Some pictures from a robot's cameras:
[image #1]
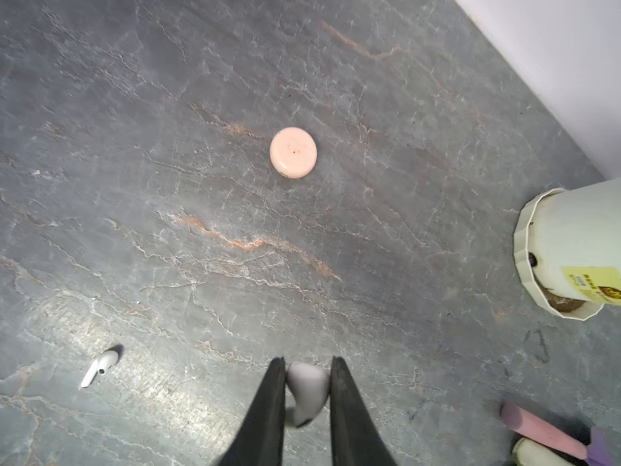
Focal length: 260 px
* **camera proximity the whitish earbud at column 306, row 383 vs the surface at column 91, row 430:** the whitish earbud at column 306, row 383
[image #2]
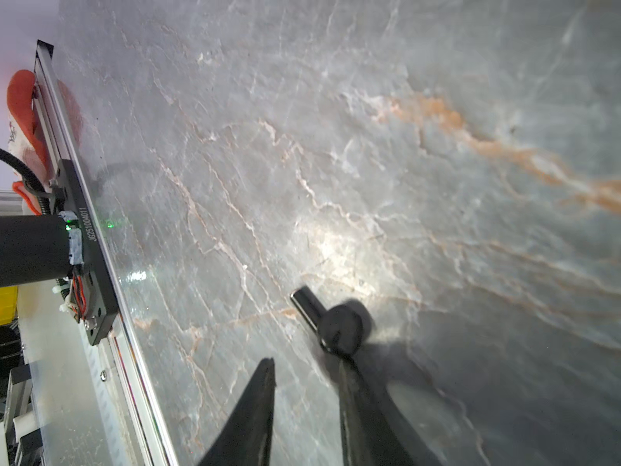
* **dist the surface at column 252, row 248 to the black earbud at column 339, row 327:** 6 cm
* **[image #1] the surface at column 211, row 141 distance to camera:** 26 cm
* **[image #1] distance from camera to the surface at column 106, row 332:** 22 cm
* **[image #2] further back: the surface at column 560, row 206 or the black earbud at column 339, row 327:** the black earbud at column 339, row 327
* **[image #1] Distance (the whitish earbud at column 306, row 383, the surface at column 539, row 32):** 52 cm
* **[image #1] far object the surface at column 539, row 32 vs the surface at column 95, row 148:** the surface at column 539, row 32
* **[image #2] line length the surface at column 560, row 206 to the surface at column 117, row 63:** 29 cm
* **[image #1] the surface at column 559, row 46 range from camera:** 36 cm
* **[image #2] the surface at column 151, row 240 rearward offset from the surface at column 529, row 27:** 13 cm
